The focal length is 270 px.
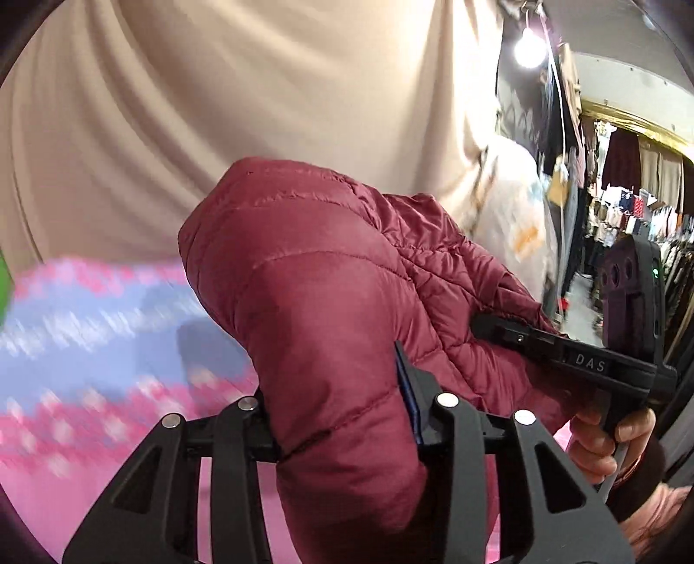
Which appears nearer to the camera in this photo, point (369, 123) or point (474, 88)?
point (369, 123)

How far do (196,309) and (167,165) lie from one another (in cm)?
26.1

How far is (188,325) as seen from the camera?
38.2 centimetres

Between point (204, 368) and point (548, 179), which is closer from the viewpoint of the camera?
point (204, 368)

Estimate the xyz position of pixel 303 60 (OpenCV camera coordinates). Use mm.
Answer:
(-81, -404, 352)

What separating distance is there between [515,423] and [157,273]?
586 mm

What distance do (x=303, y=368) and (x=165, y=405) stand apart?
321mm

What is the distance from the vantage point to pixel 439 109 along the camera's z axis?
587 mm

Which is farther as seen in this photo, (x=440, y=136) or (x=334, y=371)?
(x=440, y=136)

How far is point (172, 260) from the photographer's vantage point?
1.553ft

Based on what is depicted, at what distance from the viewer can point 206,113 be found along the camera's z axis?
332 mm

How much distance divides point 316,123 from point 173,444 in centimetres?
53.1

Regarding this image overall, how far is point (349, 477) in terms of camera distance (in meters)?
0.066

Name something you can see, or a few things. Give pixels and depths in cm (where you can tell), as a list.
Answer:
- draped curtain [217, 109]: 33.7 cm
- patterned sheet [100, 347]
- quilted jacket [330, 313]
- lamp [530, 46]

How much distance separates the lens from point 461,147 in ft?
2.213

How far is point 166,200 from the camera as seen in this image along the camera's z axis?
1.272ft

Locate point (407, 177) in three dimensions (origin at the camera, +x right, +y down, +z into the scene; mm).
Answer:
(162, -291, 679)

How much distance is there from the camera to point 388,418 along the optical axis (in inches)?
3.23
